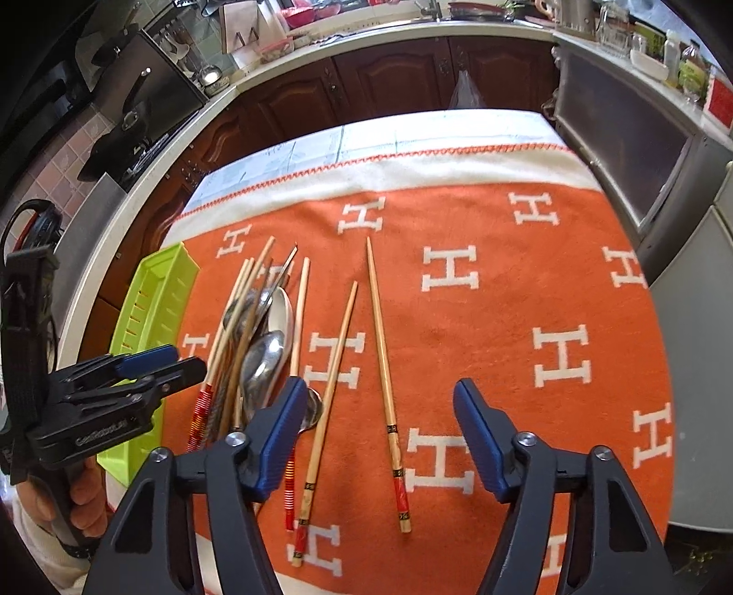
the spot at pixel 558,270 depth beyond the spot at pixel 520,420: 3.8 centimeters
the spot at pixel 155,294 depth (from camera): 32.4 centimeters
distance camera to the spot at pixel 374,375: 20.1 centimeters
